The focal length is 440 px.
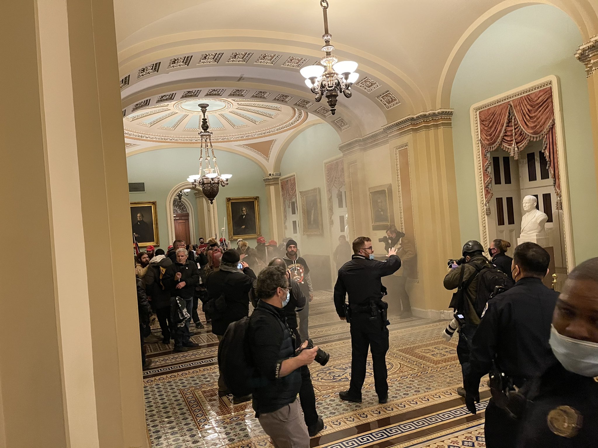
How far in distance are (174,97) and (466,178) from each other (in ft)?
20.6

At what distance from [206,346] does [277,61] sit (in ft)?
17.4

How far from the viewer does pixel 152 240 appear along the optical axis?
16078 mm

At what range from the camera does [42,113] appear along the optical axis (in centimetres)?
101

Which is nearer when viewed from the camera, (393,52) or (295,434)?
(295,434)

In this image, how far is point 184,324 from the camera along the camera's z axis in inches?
284

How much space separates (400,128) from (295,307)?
5.66 meters

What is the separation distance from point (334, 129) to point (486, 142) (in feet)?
16.9

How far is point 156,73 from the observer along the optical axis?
25.3 ft

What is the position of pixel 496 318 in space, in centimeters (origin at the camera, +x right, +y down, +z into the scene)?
(103, 49, 229)

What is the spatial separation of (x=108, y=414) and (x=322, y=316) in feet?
26.7

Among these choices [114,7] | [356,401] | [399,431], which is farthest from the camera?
[114,7]

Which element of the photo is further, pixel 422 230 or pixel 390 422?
pixel 422 230

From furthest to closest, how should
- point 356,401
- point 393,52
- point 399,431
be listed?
point 393,52
point 356,401
point 399,431

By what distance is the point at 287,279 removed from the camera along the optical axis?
2703 millimetres

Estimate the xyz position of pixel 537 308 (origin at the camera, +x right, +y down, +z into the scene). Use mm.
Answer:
(1221, 430, 2236)

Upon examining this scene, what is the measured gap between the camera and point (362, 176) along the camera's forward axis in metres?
10.7

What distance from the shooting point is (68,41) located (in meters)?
1.59

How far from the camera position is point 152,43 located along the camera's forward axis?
6.67 metres

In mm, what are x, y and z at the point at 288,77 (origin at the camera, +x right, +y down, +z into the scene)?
(-225, -3095, 9234)

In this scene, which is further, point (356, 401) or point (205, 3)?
point (205, 3)

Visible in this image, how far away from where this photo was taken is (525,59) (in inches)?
272

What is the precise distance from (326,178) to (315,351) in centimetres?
1082
